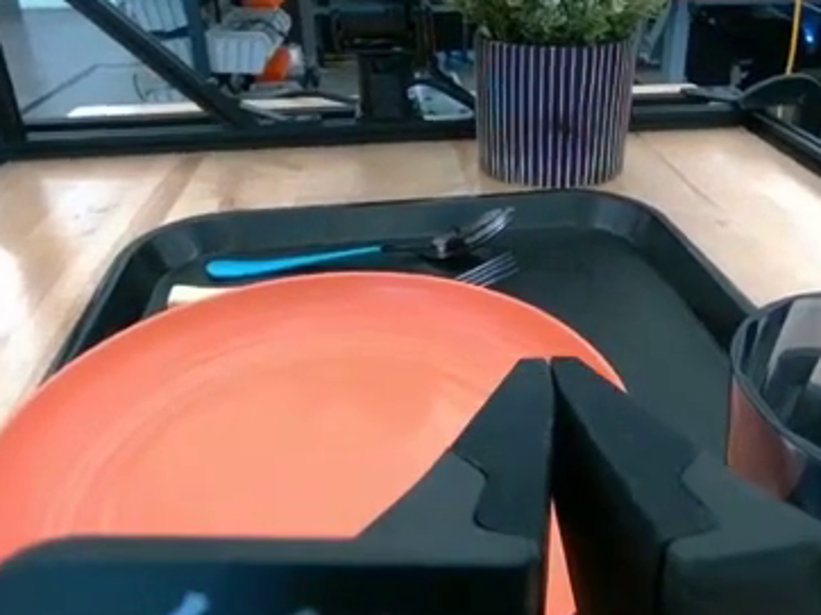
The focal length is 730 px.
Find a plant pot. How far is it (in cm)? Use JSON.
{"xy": [552, 107], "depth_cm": 55.1}
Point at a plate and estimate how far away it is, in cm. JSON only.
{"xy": [259, 414], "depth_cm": 32.7}
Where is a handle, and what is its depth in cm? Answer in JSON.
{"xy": [225, 268], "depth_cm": 45.7}
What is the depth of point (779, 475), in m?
0.155
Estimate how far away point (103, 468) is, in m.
0.290
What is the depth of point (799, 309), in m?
0.202
